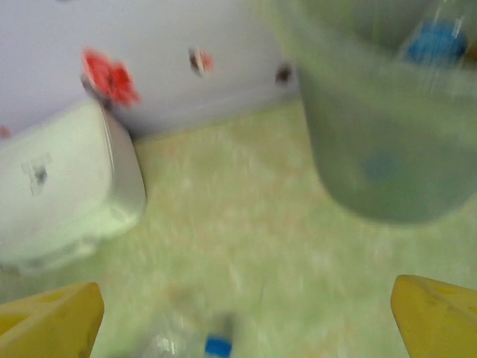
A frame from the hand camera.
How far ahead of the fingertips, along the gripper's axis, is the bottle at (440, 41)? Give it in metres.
0.250 m along the approach axis.
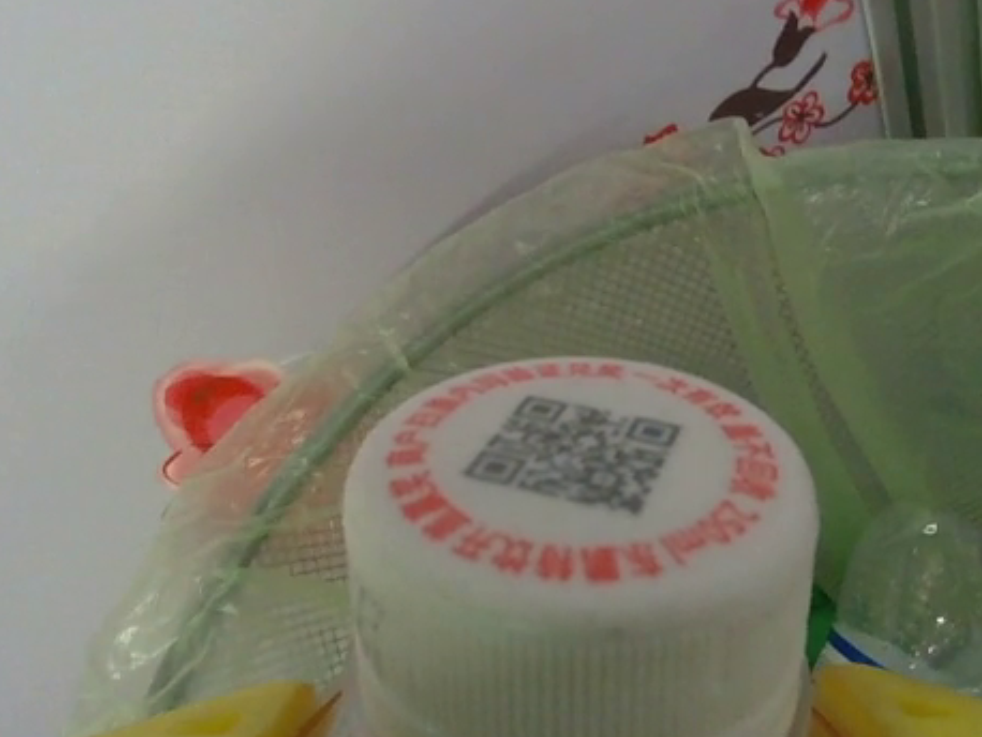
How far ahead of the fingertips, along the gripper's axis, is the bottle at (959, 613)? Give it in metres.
0.137 m along the approach axis.
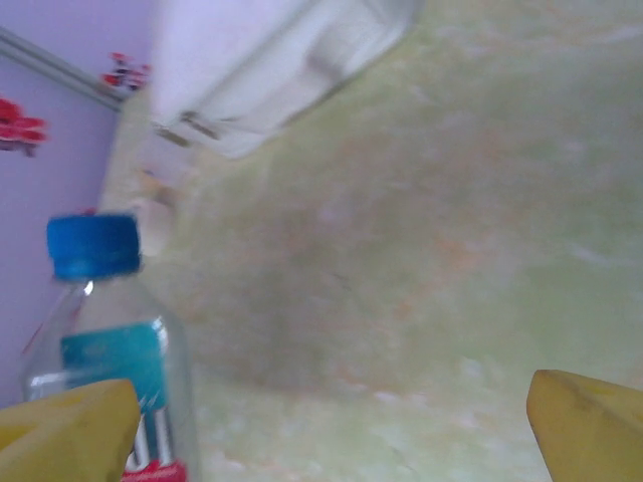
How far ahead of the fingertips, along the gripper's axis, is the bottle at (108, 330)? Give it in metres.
0.050 m along the approach axis.
